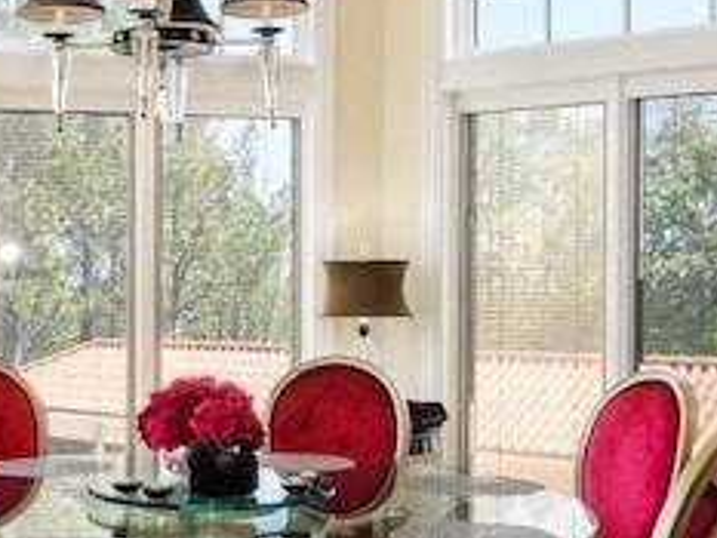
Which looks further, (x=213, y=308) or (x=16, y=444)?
(x=213, y=308)

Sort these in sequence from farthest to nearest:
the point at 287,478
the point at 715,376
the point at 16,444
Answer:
1. the point at 715,376
2. the point at 16,444
3. the point at 287,478

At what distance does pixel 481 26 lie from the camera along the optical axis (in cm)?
544

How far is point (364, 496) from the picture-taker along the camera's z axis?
3165 millimetres

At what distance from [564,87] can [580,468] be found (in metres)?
2.03

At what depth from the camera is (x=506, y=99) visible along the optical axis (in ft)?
17.5

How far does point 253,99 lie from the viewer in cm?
541

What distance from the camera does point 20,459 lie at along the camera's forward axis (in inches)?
148

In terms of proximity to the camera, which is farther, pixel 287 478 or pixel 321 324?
pixel 321 324

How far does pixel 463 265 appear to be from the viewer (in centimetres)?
543

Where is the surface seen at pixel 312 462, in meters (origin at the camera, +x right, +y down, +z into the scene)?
(-0.13, 0.56, 3.63)

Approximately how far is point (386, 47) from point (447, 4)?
0.32 m

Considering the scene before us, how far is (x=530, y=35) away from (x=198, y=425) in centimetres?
300

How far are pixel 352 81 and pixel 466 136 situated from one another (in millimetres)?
538

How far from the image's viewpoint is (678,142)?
16.5 ft

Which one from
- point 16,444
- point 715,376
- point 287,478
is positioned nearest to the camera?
point 287,478

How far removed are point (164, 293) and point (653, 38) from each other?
7.22 ft

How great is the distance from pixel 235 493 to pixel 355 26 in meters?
3.00

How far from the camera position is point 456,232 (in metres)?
5.41

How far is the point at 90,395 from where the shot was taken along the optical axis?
5264 millimetres

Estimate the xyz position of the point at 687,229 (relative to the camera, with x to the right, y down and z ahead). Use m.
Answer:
(1.26, -0.15, 5.02)

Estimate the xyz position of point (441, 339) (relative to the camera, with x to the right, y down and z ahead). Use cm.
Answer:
(34, 30, 537)
